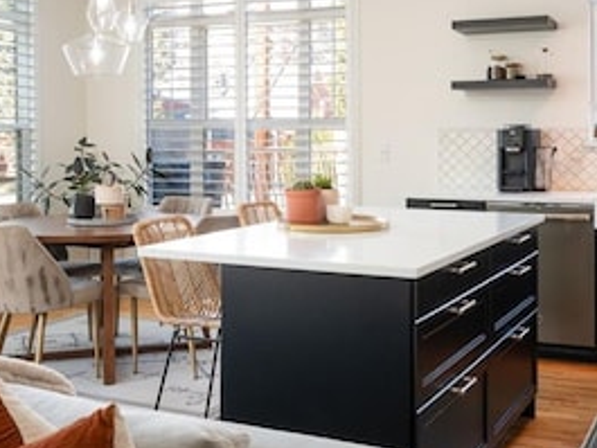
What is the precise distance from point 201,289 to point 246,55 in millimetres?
3097

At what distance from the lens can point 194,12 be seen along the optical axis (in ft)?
21.2

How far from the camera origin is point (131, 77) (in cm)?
677

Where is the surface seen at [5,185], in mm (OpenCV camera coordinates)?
(-2126, -298, 6342)

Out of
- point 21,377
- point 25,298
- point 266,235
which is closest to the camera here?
point 21,377

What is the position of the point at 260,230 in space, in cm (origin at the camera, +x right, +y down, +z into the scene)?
(-14, 2, 333)

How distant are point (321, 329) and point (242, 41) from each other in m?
4.10

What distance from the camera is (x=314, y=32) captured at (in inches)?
236

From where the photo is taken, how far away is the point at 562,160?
523cm

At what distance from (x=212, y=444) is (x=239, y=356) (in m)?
1.32

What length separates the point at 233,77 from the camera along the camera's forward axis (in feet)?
20.9

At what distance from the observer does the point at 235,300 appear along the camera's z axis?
2.72 meters

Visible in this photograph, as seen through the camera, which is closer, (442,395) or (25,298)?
(442,395)

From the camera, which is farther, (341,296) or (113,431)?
(341,296)

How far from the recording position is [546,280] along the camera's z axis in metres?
4.77

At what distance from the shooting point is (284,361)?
265 cm

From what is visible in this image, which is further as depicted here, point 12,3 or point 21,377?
point 12,3

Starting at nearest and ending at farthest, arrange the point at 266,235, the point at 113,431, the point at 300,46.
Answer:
1. the point at 113,431
2. the point at 266,235
3. the point at 300,46

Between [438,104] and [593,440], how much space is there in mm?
2668

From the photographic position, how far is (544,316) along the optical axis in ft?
15.8

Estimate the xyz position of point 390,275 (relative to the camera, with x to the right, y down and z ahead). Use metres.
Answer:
(0.27, 0.14, 2.41)

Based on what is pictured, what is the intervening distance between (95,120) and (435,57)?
9.62 feet

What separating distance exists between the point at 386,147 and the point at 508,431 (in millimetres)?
2698
